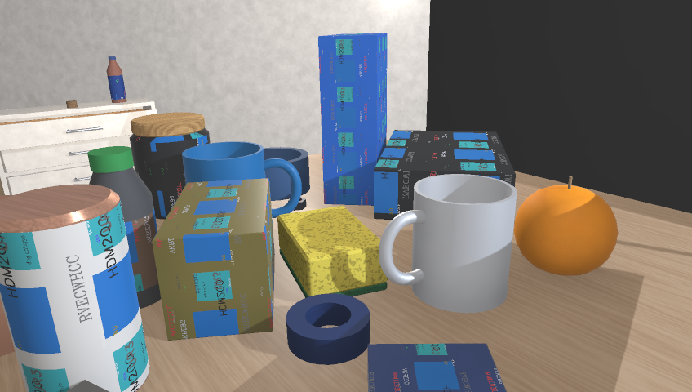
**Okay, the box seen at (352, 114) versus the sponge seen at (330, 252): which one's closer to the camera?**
the sponge

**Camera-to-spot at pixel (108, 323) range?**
0.269 m

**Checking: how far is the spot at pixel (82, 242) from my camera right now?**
0.250 m

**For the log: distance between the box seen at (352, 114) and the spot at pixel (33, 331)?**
0.395 m

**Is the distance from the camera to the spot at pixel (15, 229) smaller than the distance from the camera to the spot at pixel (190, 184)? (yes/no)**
yes

